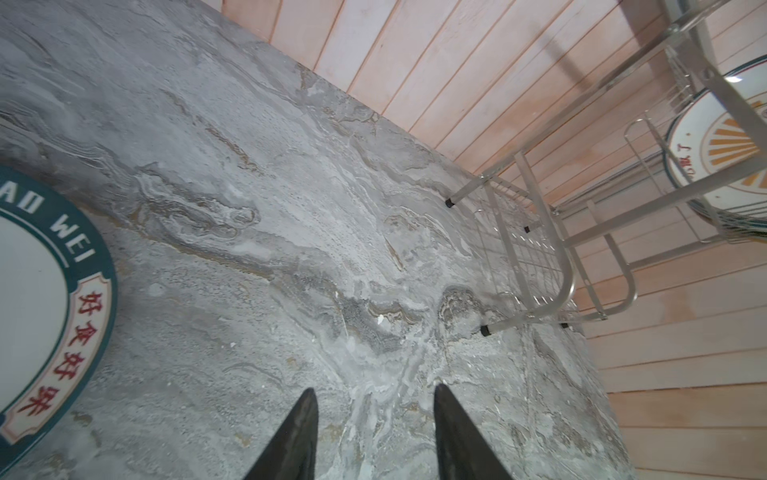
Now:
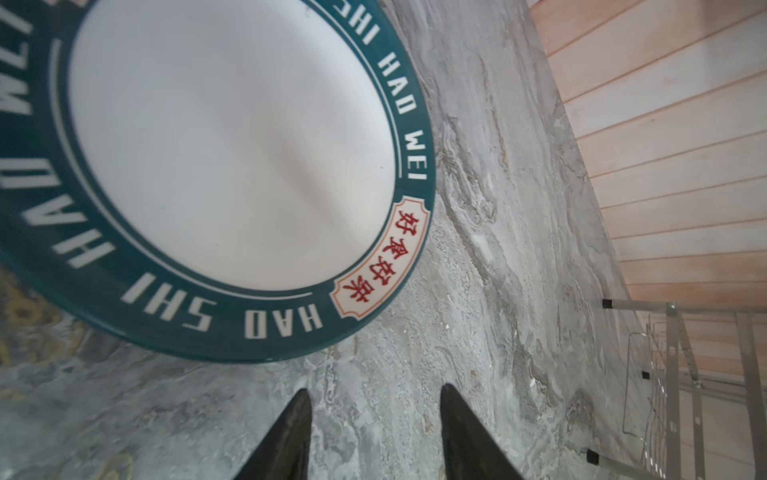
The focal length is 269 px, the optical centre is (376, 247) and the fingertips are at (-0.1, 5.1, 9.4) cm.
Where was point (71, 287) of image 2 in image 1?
out of view
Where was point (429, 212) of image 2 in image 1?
[109, 279]
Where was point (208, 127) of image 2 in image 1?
out of view
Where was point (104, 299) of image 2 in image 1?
out of view
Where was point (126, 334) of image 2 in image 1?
out of view
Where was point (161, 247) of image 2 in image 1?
out of view
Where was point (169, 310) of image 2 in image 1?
out of view
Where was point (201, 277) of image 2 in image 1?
out of view
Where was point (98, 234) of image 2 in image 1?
out of view
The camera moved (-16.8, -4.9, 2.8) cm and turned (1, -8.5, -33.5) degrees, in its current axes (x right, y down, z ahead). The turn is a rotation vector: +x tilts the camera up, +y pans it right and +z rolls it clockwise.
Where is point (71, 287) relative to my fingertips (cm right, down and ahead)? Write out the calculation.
Same point in image 1: out of view, so can't triangulate
Estimated depth ≈ 8.0 cm
Right of the camera = (x − centre x) × depth / focal length = (71 − 376) × 8.0 / 269 = -9.1 cm
Down from the camera = (y − centre y) × depth / focal length = (287 − 247) × 8.0 / 269 = 1.2 cm
From the fingertips = (right, down, depth) − fingertips = (-9.1, 1.2, 8.0) − (-0.1, 5.1, 9.4) = (-9.0, -3.9, -1.4) cm
Would closing now pinch that exact spot? no
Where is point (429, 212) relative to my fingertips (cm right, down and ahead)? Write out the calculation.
Same point in image 1: (109, 279)
Lens distortion: small
Corrected for the turn = (109, 279) rotated by (-1, 8.5, 33.5) degrees = (199, 155)
Disparity in x = 199 − 429 = -230 px
Pixels from centre = 199 − 376 = -177 px
Depth = (focal length × move right − pixels from centre × move ahead) / disparity = (269 × (-16.8) − (-177) × 2.8) / (-230) = (-4519.2 − (-495.6)) / (-230) = -4023.6 / (-230) = 17.5 cm
Right of the camera ≈ 3.5 cm
Down from the camera ≈ -2.1 cm
From the fingertips = (right, down, depth) − fingertips = (3.5, -2.1, 17.5) − (-0.1, 5.1, 9.4) = (3.6, -7.2, 8.1) cm
Would closing now pinch that exact spot? no
